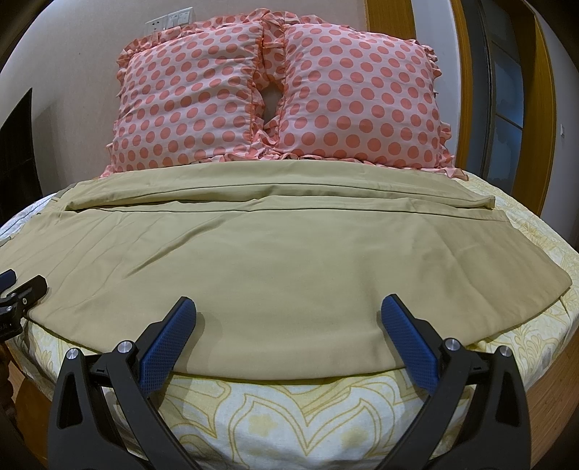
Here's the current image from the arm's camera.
### What's the distance to point (181, 181) from the camera position? Answer in a sentence.
In camera coordinates, point (181, 181) has a depth of 29.6 cm.

### What's the distance to point (339, 302) from the camera position? Answer in a sentence.
In camera coordinates, point (339, 302) has a depth of 11.0 cm.

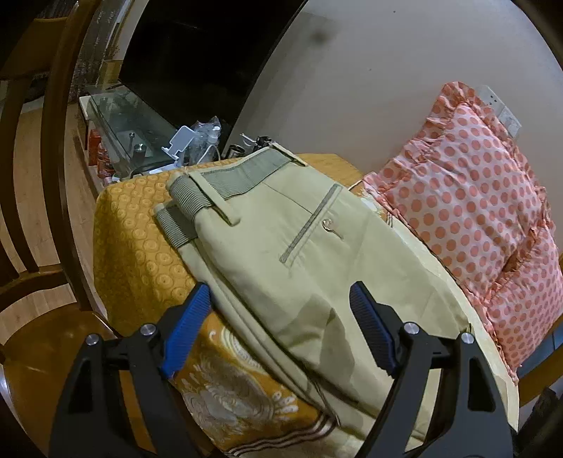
### What's the distance to point (177, 355) from the camera position? Answer in a sentence.
In camera coordinates, point (177, 355) has a depth of 6.6 cm.

### What's the distance to point (117, 357) from the camera position? Answer in a sentence.
In camera coordinates, point (117, 357) has a depth of 5.1 cm.

